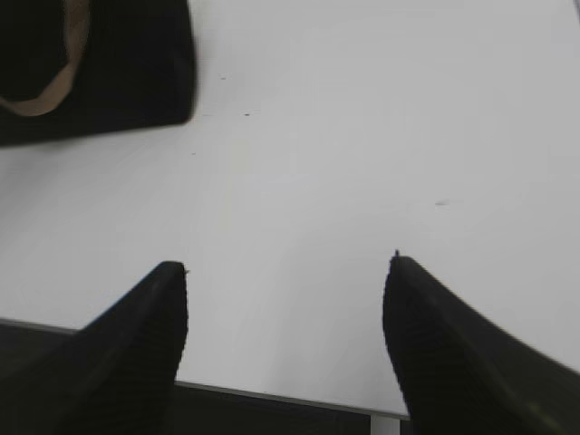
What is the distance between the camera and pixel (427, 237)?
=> About 391 millimetres
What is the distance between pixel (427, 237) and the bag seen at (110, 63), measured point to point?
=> About 330 millimetres
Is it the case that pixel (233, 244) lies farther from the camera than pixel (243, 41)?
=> No
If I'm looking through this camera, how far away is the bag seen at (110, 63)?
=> About 416 millimetres
